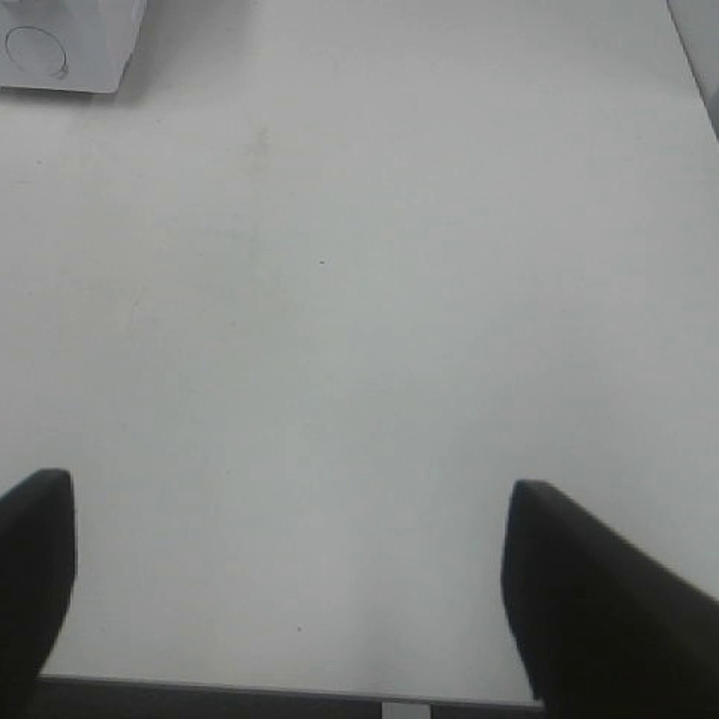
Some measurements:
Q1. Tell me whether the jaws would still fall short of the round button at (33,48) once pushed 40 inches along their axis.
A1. no

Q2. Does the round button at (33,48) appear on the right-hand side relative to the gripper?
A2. no

